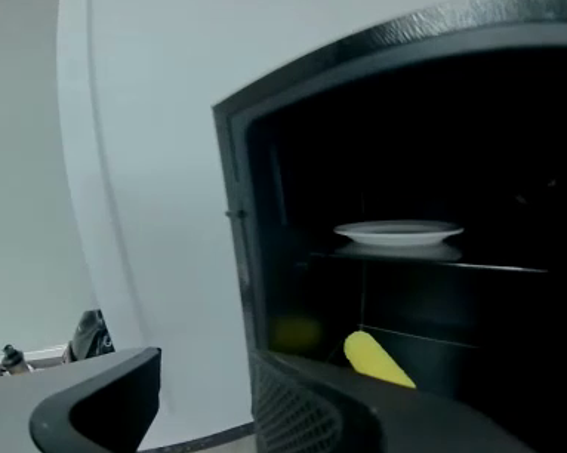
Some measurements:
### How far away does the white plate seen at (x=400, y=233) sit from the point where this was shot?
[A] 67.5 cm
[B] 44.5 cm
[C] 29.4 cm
C

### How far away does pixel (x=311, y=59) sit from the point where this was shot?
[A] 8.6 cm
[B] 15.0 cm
B

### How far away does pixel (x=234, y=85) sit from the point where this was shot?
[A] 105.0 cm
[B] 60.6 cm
B

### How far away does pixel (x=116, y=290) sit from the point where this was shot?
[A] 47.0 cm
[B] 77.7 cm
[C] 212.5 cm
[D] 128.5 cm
A

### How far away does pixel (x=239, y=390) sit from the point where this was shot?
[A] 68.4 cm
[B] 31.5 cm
A

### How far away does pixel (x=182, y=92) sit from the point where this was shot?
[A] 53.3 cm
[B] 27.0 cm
A

